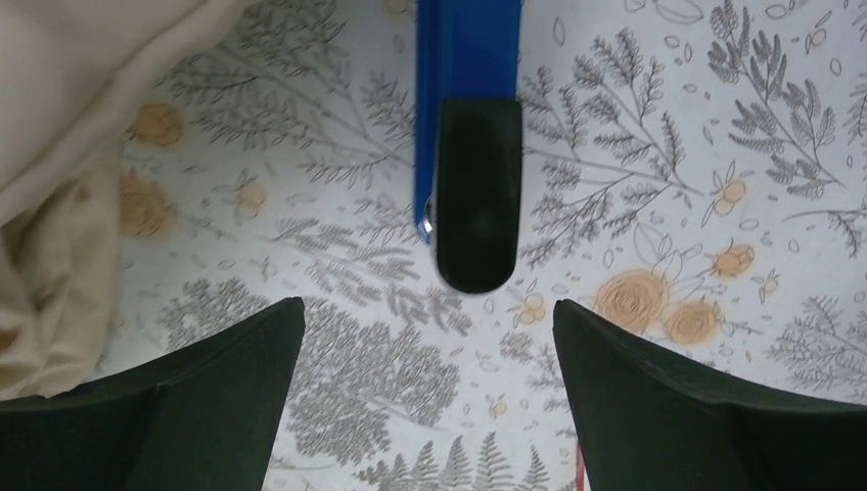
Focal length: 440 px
How much distance separates the camera from the cloth near 88,51?
9.0 cm
Relative to the fingertips, is the blue stapler or the floral table cover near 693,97 nearer?
the blue stapler
Is the cloth near 88,51 to the gripper's left or to its right?
left
